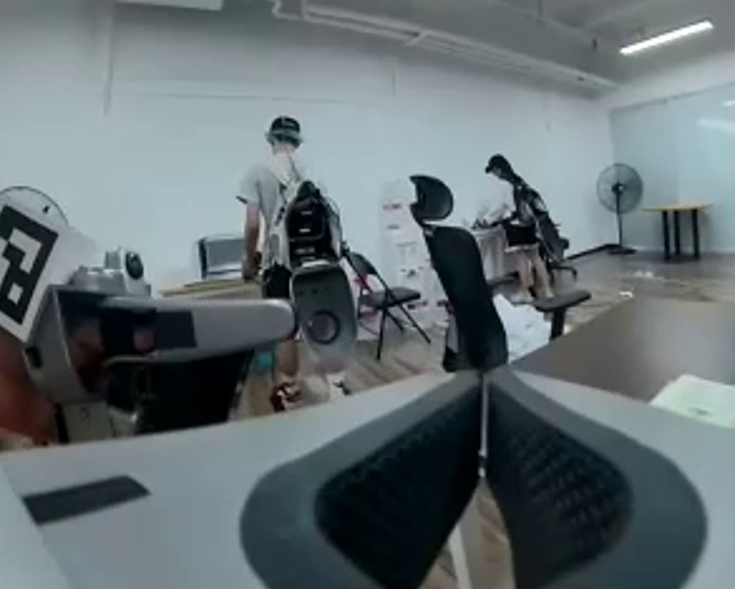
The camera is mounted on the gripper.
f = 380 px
Check which of the surface at x=190, y=81 and the surface at x=356, y=84 is farther from the camera.
Answer:
The surface at x=356, y=84.
Check which of the surface at x=366, y=139 and the surface at x=162, y=41 is farther from the camera.
Answer:
The surface at x=366, y=139.
How far apart, point to point, are the surface at x=351, y=154 and the surface at x=356, y=84?
Answer:
0.75 m.
From where this photo was taken, how far away is the surface at x=351, y=154?
Answer:
3.59 m.
At what distance from the camera does the surface at x=466, y=6 appear?
Answer:
3.45 m.
Please give distance of the surface at x=718, y=167 from the surface at x=162, y=41.
Answer:
6.59 m.
Find the depth of the surface at x=718, y=167.
Answer:
3.44 m.
